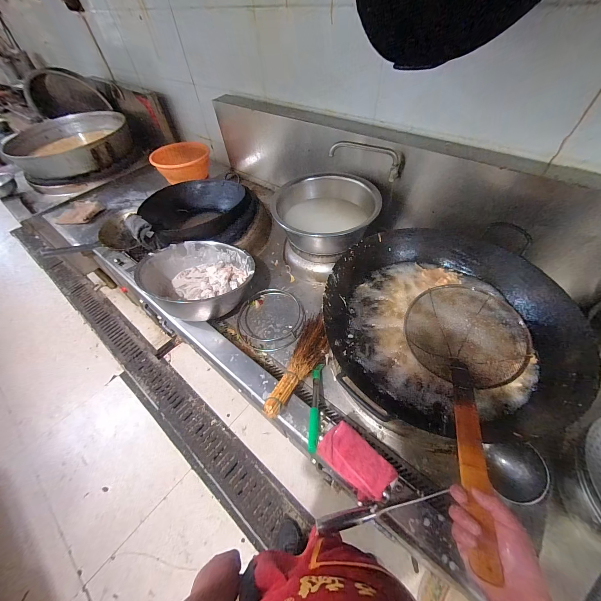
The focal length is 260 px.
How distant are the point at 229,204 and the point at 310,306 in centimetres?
74.3

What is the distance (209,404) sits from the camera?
1.590 m

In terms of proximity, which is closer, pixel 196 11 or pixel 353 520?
pixel 353 520

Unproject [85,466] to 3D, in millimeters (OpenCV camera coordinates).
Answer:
(-1153, 888, 1404)

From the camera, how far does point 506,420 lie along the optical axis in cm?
66.5

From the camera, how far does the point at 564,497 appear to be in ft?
1.874

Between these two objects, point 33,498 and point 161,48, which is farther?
point 161,48

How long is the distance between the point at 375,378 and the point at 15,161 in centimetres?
257.4

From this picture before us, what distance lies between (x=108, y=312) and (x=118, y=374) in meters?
0.590

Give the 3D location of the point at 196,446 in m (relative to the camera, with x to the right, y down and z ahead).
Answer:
(-0.575, 0.809, 1.449)

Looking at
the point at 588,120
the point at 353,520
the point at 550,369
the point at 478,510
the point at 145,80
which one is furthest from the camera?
the point at 145,80

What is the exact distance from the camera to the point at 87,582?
3.701 feet

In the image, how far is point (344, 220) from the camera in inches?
44.46

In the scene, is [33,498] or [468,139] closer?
[468,139]

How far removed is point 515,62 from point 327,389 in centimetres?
110.0

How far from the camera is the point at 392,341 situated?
27.24 inches

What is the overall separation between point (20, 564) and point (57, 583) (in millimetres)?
214

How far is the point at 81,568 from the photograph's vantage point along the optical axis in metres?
1.162

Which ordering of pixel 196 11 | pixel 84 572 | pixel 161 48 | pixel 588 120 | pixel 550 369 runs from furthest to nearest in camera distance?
1. pixel 161 48
2. pixel 196 11
3. pixel 84 572
4. pixel 588 120
5. pixel 550 369

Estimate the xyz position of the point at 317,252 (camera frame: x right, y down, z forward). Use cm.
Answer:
(6.9, -19.0, 103.7)

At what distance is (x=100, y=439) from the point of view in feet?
4.833

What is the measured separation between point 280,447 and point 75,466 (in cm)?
110.2

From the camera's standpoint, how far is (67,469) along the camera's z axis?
1.387m
